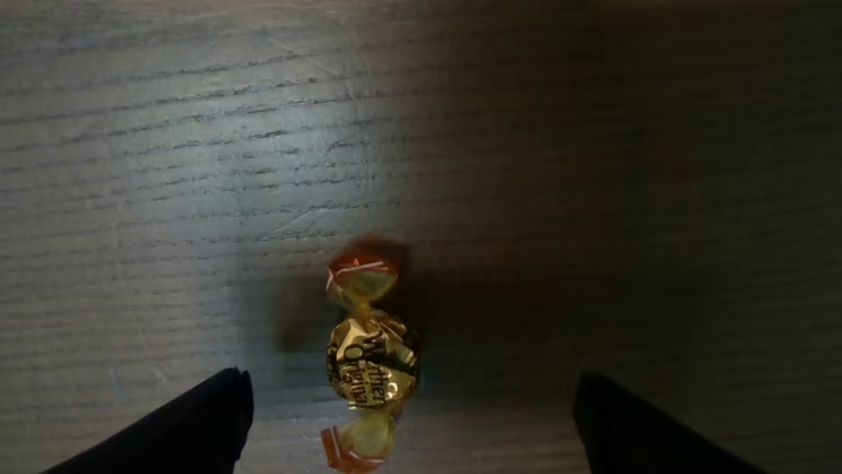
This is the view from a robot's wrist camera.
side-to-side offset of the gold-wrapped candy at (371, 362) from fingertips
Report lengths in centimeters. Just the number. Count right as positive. -1.1
